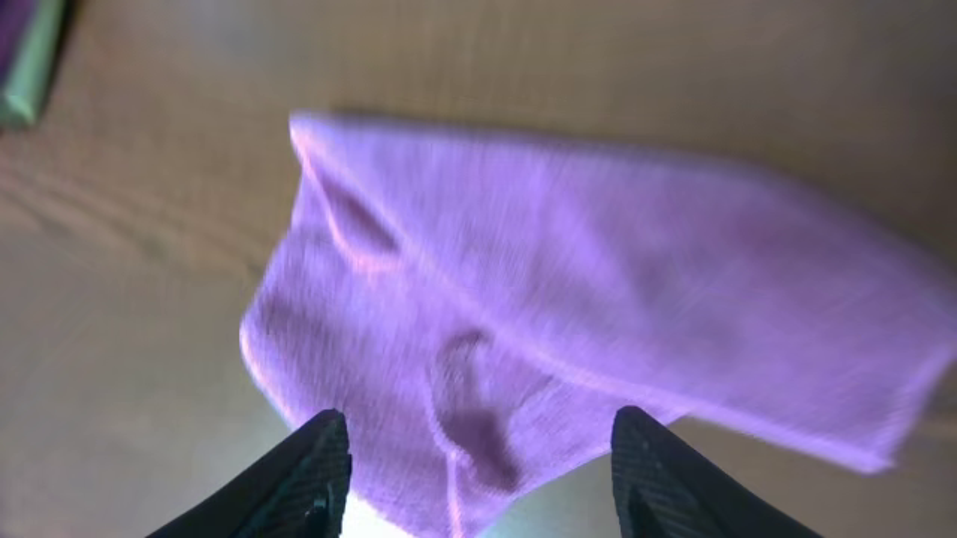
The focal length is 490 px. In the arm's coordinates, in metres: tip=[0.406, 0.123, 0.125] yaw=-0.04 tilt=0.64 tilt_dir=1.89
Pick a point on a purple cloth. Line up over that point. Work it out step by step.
Purple cloth: pixel (524, 283)
Spot straight below the gripper: (548, 391)
Error right in the image ≈ -0.010 m
Error up in the image ≈ 0.050 m
Image right, in the arm's axes = (cos(yaw), sin(yaw)) = (cos(-0.04), sin(-0.04)) = (0.999, -0.040)
Image up, in the arm's axes = (-sin(yaw), cos(yaw)) = (0.040, 0.999)
Move = error right × image right + error up × image up = -0.010 × (0.999, -0.040) + 0.050 × (0.040, 0.999) = (-0.008, 0.050) m
Target = tip + move = (0.406, 0.123) + (-0.008, 0.050) = (0.398, 0.173) m
Distance to move = √((-0.008)² + 0.050²) = 0.051 m
Already lined up (within 0.02 m)? 0.051 ≥ 0.02, so no
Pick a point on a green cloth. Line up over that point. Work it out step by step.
Green cloth: pixel (27, 75)
Spot straight below the gripper: (548, 391)
Error right in the image ≈ -0.340 m
Error up in the image ≈ 0.198 m
Image right, in the arm's axes = (cos(yaw), sin(yaw)) = (cos(-0.04), sin(-0.04)) = (0.999, -0.040)
Image up, in the arm's axes = (-sin(yaw), cos(yaw)) = (0.040, 0.999)
Move = error right × image right + error up × image up = -0.340 × (0.999, -0.040) + 0.198 × (0.040, 0.999) = (-0.332, 0.211) m
Target = tip + move = (0.406, 0.123) + (-0.332, 0.211) = (0.074, 0.334) m
Distance to move = √((-0.332)² + 0.211²) = 0.393 m
Already lined up (within 0.02 m)? 0.393 ≥ 0.02, so no
